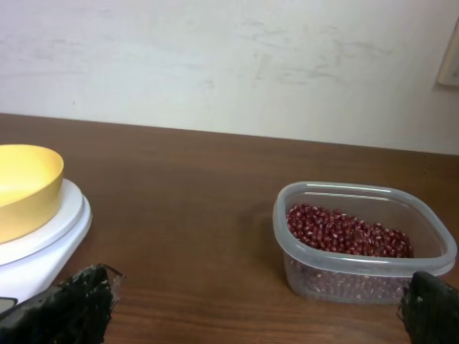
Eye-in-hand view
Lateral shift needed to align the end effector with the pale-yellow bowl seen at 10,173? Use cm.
27 cm left.
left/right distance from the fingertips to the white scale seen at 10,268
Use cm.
22 cm left.
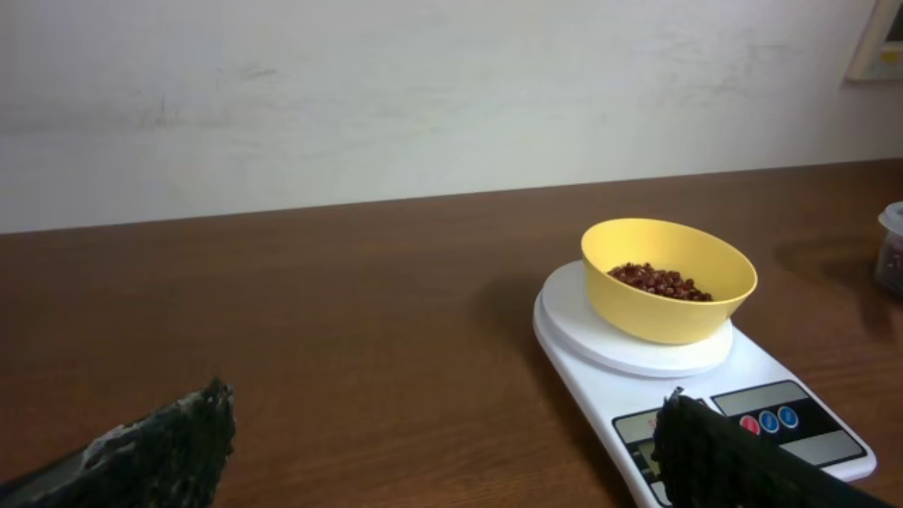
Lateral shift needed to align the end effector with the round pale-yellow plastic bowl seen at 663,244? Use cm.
18 cm right.
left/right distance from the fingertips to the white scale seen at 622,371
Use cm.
12 cm right.
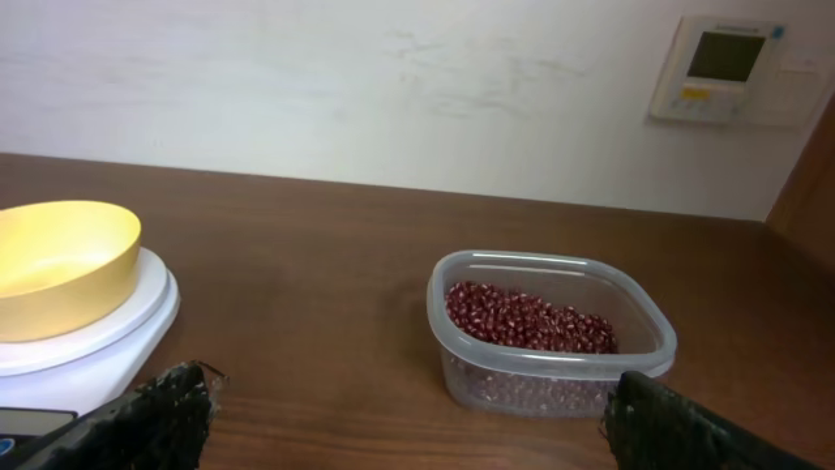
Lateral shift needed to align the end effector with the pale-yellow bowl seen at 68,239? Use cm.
27 cm left.
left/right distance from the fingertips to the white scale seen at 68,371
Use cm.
22 cm left.
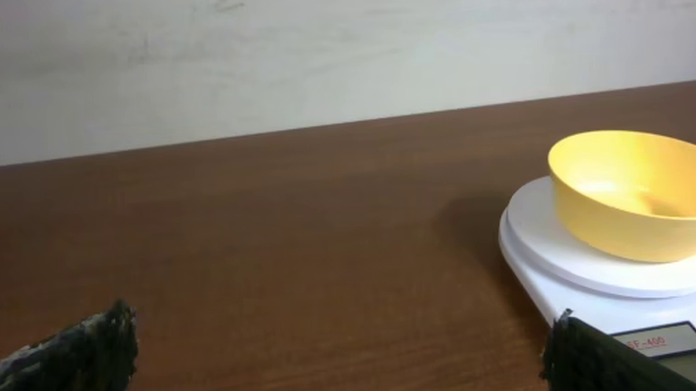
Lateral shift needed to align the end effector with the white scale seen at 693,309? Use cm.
22 cm right.
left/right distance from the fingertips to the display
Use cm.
19 cm right.
